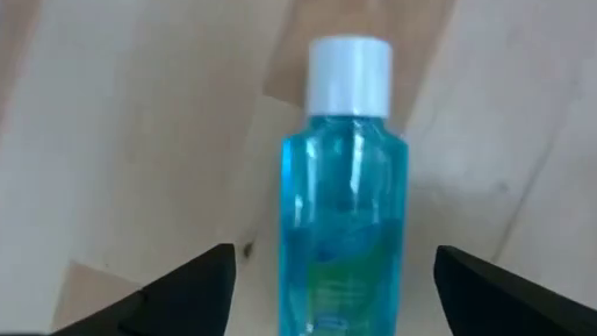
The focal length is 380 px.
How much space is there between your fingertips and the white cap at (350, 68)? roughly 53 mm
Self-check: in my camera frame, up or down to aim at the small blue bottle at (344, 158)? up
